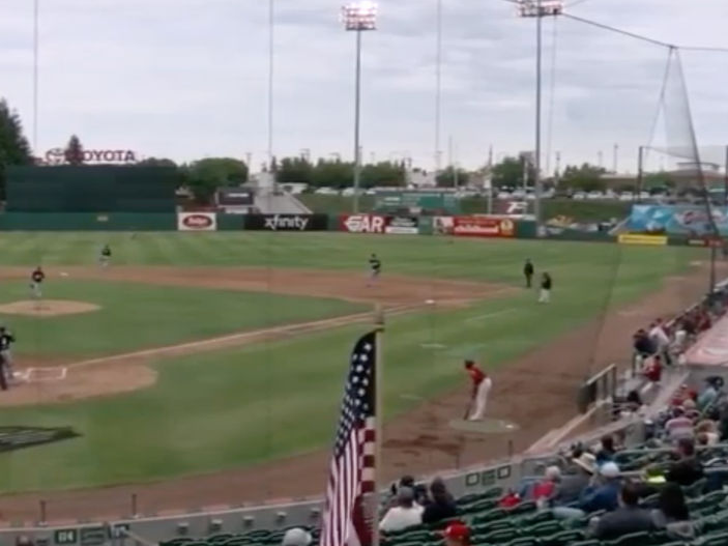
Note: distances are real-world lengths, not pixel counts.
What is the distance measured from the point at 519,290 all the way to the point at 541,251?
47.0 feet

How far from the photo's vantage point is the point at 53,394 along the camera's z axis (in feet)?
71.9

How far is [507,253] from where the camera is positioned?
5125cm

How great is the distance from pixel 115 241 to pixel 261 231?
8172 millimetres

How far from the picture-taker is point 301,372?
2408 centimetres

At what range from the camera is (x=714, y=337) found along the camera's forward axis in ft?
100.0

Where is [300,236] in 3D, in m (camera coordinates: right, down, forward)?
(-2.72, -1.56, 53.45)

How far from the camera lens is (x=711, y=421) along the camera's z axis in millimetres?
15752

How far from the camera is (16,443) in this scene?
19.0 m

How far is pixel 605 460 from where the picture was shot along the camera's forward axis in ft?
42.0

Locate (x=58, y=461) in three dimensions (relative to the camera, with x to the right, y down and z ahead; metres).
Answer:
(-4.51, 2.78, 18.17)

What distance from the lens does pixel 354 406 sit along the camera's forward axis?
618 cm

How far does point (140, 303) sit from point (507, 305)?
10.8 metres

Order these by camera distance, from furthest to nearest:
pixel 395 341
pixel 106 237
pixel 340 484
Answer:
pixel 106 237 > pixel 395 341 > pixel 340 484

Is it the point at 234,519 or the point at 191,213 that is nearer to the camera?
the point at 234,519

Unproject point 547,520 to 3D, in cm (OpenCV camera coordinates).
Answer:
(153, 206, 1036)

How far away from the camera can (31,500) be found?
54.0 feet

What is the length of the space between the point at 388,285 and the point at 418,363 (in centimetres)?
1410

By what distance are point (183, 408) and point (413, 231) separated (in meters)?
43.7

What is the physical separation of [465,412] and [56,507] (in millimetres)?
8418

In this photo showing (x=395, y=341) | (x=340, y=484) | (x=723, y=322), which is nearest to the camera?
(x=340, y=484)

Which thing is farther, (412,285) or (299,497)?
(412,285)
